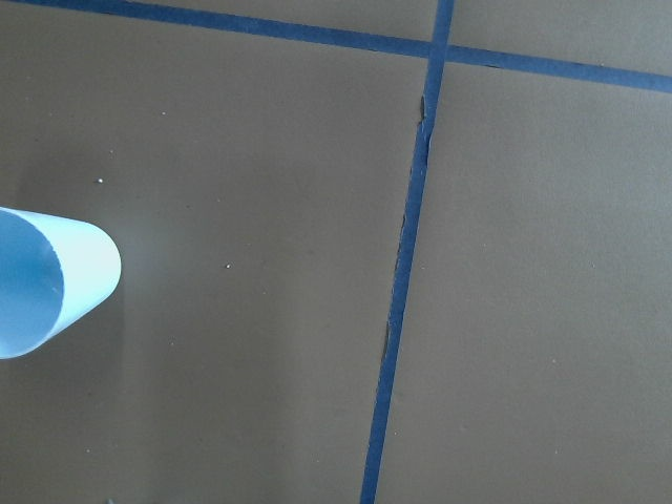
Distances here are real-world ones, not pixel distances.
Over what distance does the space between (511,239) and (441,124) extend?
89 millimetres

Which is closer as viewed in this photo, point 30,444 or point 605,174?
point 605,174

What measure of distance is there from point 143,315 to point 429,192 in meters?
0.209

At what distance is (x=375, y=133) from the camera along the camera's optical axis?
1.036ft

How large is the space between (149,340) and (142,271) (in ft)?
0.156

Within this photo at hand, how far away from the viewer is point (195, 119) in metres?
0.316

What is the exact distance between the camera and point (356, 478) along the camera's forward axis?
338 millimetres

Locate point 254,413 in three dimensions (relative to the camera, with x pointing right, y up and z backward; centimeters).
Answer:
(-5.7, -11.2, -33.4)

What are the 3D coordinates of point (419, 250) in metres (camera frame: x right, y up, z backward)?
(0.055, 0.000, -0.323)

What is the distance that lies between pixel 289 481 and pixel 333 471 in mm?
32

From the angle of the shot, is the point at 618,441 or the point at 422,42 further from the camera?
the point at 618,441

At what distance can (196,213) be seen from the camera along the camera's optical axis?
32.2 centimetres

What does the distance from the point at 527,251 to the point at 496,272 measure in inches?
0.97

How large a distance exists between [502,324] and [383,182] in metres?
0.125

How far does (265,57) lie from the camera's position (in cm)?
31.2

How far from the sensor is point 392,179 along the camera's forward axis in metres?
0.318

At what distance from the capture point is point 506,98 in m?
0.312

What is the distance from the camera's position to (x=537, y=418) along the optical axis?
33.2 cm

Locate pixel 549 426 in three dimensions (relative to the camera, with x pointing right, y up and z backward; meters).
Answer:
(0.146, -0.121, -0.332)

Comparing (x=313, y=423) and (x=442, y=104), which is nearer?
(x=442, y=104)

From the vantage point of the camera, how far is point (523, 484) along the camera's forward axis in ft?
1.104
